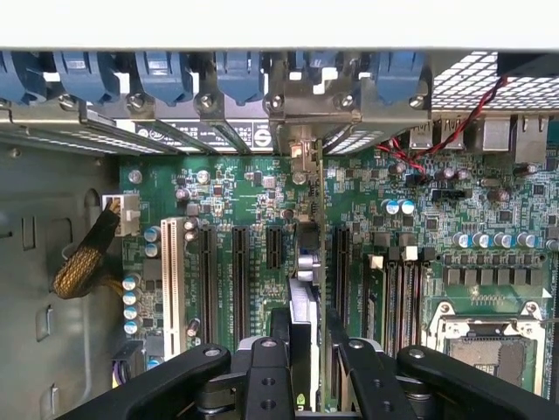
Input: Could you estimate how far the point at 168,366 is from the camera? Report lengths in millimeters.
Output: 93 millimeters
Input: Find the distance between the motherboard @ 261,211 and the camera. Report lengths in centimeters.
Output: 21.2 centimeters
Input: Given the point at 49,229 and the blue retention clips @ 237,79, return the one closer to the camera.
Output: the blue retention clips @ 237,79
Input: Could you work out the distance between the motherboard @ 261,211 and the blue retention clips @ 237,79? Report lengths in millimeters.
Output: 129 millimeters
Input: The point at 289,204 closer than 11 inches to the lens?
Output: yes
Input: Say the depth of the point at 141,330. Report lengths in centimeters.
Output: 21.4 centimeters
